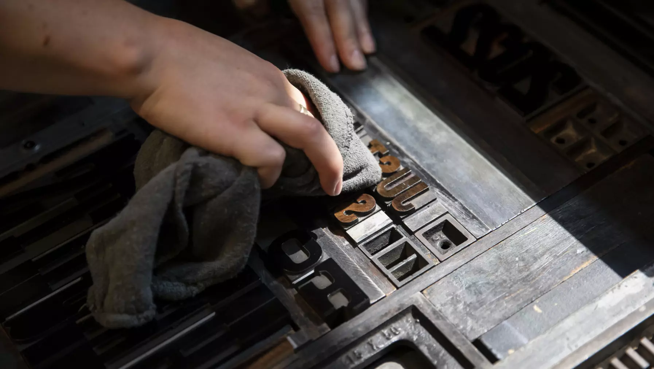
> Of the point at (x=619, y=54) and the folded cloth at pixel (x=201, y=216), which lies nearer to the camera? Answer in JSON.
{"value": "folded cloth at pixel (x=201, y=216)"}
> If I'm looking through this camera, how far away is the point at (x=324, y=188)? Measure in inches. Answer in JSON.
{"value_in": 26.3}
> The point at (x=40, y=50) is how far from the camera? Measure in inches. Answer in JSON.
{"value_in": 24.5}
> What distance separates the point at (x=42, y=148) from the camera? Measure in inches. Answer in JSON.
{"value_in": 29.4}
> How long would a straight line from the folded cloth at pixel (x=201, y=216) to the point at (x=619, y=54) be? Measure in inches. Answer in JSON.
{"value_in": 15.6}
